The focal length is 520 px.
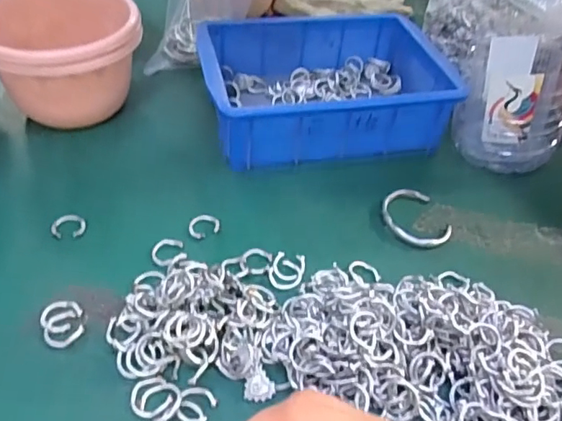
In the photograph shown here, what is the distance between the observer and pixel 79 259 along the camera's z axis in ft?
1.32

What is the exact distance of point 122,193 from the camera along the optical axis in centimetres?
45.7

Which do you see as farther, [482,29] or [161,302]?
[482,29]

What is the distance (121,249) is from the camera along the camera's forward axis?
41.4 centimetres

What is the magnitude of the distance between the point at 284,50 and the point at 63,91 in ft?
0.81

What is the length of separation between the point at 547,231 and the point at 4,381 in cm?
44.2

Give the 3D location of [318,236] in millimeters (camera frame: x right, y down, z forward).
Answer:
(32, 22, 438)

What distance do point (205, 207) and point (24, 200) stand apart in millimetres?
157

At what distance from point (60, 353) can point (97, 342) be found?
2.4 centimetres

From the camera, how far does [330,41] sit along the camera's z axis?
1.939 ft

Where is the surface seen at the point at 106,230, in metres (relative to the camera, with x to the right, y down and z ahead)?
(-0.144, 0.016, 0.427)

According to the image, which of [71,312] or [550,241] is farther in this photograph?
[550,241]

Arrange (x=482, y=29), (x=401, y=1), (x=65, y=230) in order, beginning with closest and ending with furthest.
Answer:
(x=65, y=230) → (x=482, y=29) → (x=401, y=1)

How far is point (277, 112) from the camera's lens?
456 mm

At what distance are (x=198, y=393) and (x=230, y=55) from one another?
14.97 inches

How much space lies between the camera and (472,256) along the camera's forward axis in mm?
430

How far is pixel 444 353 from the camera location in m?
0.35

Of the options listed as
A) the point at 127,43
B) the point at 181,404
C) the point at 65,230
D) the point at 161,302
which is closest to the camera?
the point at 181,404

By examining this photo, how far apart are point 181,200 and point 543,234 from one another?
1.050 feet

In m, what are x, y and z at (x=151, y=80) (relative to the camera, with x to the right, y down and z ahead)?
(-0.147, -0.148, 0.589)

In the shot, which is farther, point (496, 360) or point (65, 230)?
point (65, 230)

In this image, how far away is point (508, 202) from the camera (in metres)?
0.48

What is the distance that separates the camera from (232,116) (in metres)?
0.45
